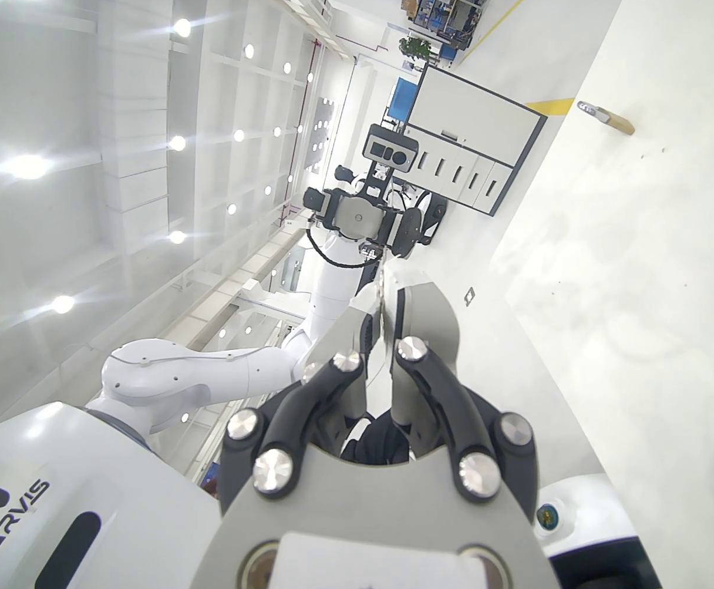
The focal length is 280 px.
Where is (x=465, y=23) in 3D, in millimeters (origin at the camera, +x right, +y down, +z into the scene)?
(1862, -4612, 4208)

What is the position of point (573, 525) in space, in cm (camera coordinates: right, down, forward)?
(42.2, 45.4, 51.5)

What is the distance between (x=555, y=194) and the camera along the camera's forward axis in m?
0.39

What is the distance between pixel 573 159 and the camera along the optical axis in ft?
1.20

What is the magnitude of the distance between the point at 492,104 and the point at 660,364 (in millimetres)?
1916

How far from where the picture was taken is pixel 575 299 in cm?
30.8

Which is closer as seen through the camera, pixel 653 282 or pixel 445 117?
pixel 653 282

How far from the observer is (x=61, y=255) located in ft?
9.11

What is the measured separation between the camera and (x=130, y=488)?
0.28m

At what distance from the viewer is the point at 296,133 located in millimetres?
5751

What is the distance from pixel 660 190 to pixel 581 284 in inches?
4.53

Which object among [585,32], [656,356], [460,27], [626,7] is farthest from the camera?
[460,27]

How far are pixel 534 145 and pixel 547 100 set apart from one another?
334 mm

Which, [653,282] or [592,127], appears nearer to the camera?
[653,282]

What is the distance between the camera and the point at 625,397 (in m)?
0.22

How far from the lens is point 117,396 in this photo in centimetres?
40.2

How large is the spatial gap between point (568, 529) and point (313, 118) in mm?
6804

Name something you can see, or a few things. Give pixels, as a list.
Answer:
- key (380, 315)
